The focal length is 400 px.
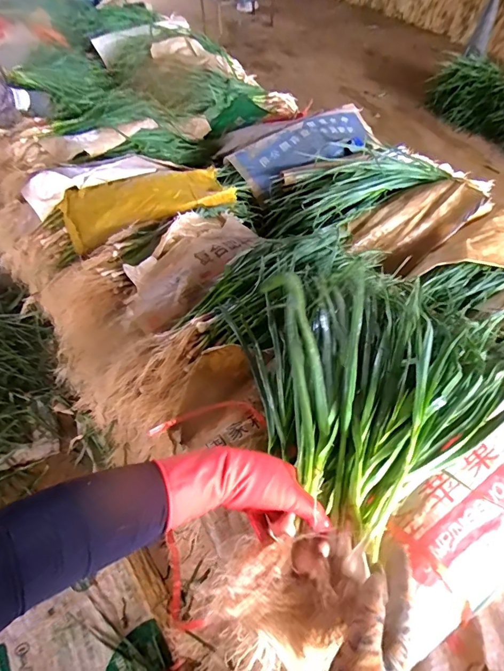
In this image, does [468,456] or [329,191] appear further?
[329,191]

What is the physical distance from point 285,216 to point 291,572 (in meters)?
1.08

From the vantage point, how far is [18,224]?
121.3 cm

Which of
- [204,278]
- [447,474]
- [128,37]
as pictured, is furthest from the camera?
[128,37]

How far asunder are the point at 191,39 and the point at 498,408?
2.40 m

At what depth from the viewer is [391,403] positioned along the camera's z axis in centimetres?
50.1

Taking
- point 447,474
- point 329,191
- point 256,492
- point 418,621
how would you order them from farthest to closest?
point 329,191 > point 447,474 > point 418,621 > point 256,492

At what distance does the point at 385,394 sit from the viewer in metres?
0.51

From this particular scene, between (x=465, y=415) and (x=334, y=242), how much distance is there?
552 millimetres

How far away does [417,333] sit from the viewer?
57.2 centimetres

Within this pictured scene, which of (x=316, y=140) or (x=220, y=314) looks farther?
(x=316, y=140)

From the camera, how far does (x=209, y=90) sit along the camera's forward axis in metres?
1.87

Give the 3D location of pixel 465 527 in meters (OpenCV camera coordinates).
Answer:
(0.265, 0.240, 0.492)

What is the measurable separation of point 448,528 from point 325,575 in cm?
21.9

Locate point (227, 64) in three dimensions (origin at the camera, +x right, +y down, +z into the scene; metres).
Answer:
(-0.134, -1.500, 2.187)

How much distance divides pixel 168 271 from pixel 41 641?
107.1 cm

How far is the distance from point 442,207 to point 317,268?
0.56 meters

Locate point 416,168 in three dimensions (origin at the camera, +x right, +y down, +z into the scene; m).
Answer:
(0.535, -0.544, 1.288)

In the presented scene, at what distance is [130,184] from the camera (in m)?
1.24

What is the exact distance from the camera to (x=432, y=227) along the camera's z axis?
1.18 m

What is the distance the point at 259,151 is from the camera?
1400 millimetres

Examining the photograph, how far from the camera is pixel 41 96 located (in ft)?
5.07
